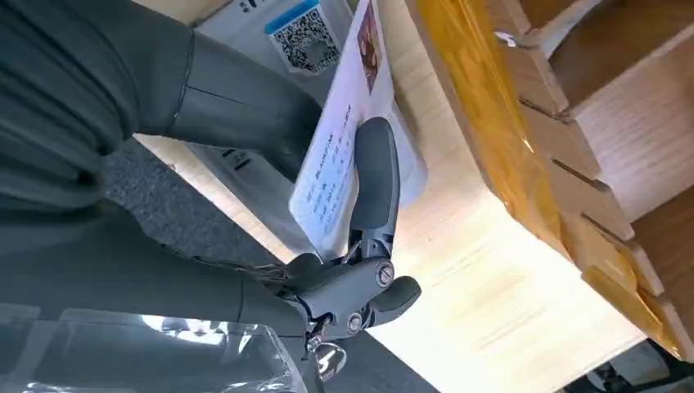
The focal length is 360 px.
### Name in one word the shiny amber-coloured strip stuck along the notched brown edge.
Tape

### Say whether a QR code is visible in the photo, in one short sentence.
Yes, a QR code is visible near the top.

### I want to know how far the spot at x=565, y=130 is from the desk at x=482, y=270. Use a full sentence.
The spot at x=565, y=130 and the desk at x=482, y=270 sit about 19.8 centimetres from each other.

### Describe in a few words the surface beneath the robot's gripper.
A light wooden tabletop

